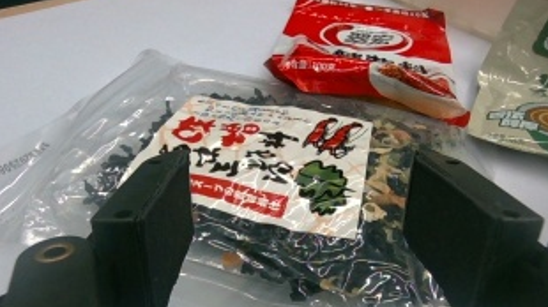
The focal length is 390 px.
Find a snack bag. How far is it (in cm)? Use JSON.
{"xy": [363, 36], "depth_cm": 37.0}
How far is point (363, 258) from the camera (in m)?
0.169
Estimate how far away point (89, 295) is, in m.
0.061
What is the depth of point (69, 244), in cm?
7.5
